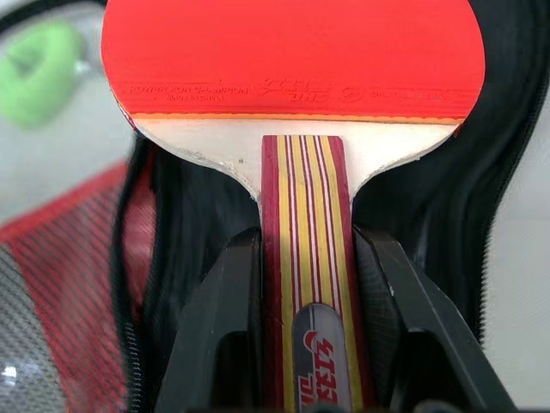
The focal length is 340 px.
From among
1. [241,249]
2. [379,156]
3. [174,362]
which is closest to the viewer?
[174,362]

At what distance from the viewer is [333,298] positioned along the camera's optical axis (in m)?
0.08

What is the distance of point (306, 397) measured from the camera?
0.07 meters

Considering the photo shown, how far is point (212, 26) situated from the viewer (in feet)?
0.38

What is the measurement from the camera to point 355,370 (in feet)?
0.23

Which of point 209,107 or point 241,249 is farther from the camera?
point 209,107

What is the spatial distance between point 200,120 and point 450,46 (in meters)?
0.09

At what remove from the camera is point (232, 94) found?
0.11m

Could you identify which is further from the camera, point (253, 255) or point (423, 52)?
point (423, 52)

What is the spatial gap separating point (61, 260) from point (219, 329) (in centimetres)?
13.7

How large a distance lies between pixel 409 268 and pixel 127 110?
3.73 inches

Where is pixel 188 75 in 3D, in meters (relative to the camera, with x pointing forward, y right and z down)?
(0.111, -0.027, -0.043)

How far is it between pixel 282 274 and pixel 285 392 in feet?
0.08

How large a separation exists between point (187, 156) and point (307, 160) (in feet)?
0.12

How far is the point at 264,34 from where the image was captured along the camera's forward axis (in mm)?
116

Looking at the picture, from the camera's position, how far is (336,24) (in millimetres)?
117

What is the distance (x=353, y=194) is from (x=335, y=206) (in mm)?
13

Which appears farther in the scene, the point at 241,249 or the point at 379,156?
the point at 379,156

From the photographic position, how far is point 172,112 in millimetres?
108

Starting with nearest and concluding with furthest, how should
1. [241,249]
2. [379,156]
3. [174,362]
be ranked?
[174,362]
[241,249]
[379,156]

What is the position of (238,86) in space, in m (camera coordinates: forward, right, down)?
(0.112, -0.011, -0.040)

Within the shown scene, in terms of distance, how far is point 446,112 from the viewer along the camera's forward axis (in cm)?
11.0

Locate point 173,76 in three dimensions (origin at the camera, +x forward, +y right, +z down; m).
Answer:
(0.111, -0.032, -0.043)
